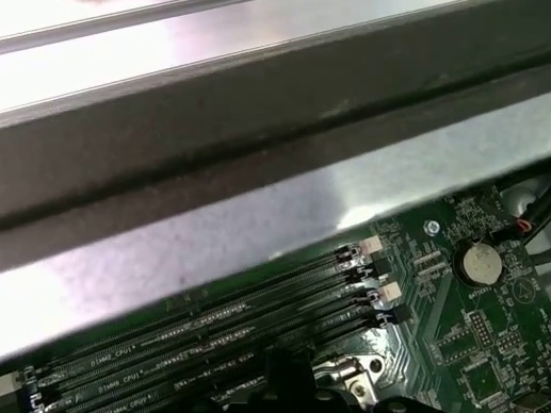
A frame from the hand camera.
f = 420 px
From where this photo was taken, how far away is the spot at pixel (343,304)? approximately 0.188 meters
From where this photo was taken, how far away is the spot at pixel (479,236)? approximately 0.211 meters
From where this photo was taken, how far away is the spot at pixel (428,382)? approximately 0.191 meters
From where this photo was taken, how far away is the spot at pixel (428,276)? approximately 0.202 meters
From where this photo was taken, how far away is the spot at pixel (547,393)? approximately 0.194 meters
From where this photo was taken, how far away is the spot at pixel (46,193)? approximately 0.035 meters
